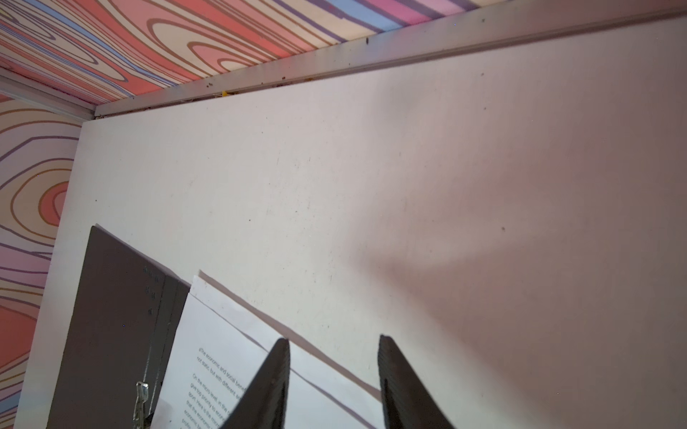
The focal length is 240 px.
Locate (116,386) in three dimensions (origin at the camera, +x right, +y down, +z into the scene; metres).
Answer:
(-0.226, 0.172, 0.255)

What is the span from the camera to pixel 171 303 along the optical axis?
22.1 cm

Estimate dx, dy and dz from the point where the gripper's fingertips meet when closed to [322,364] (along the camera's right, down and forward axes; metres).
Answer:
(-0.003, 0.029, 0.040)

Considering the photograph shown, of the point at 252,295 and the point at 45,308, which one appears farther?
the point at 45,308

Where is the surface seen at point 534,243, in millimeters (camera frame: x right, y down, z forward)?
(81, 11, 95)

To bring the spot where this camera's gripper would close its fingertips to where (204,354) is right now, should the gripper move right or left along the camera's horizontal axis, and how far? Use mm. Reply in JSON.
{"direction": "left", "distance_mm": 96}

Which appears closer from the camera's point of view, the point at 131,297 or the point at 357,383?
the point at 357,383

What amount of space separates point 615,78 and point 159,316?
33.3 centimetres

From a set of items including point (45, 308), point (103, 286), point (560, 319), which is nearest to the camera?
point (560, 319)

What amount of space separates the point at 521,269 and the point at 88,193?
0.571m

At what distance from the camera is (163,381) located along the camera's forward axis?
0.688 ft

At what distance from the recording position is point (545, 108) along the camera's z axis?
100 millimetres

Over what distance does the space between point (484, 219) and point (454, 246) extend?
0.054 feet

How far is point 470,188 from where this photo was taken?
109mm

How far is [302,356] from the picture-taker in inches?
5.56

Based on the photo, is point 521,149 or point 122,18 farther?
point 122,18

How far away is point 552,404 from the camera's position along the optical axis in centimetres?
8.6

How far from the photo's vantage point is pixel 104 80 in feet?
1.192

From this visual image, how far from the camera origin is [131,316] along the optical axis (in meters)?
0.259

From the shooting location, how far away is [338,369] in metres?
0.130

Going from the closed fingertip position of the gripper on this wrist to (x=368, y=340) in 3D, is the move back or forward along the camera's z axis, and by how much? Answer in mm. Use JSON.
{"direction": "forward", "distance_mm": 29}

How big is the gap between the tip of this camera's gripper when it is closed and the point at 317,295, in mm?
49

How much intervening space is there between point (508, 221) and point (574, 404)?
6.2 cm

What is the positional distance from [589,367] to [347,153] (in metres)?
0.132

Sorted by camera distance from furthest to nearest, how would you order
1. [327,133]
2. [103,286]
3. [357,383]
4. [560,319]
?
[103,286]
[327,133]
[357,383]
[560,319]

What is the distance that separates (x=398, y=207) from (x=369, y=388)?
0.283 ft

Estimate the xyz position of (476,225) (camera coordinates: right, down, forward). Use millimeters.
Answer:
(64, 5, 106)
